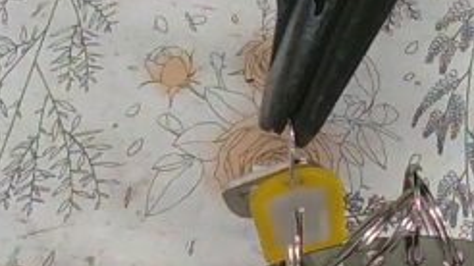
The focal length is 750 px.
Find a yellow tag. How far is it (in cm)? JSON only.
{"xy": [315, 193], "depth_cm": 16.1}
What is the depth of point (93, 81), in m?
0.265
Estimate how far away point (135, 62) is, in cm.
27.0
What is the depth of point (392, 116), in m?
0.257
